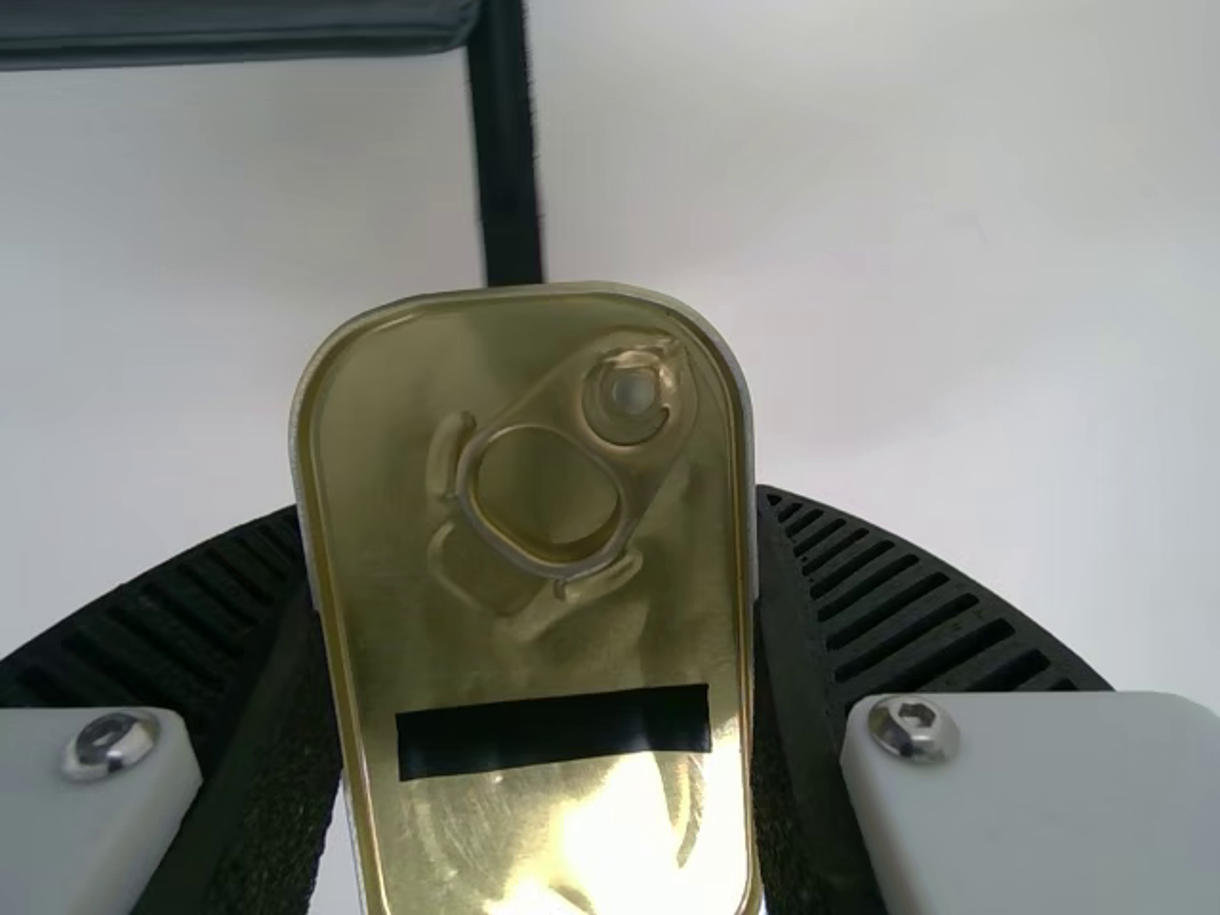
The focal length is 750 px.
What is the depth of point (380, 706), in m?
0.09
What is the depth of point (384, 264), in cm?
22.9
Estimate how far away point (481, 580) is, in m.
0.09
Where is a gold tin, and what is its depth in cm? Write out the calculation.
Pixel: (523, 471)
Edges: (318, 604), (754, 597)
Size in the image = sqrt((754 - 318)^2 + (604 - 597)^2) = 436 px
True size ≈ 5.3 cm
Depth = focal length * true size / size in the image = 750 * 5.3 / 436 = 9.1 cm
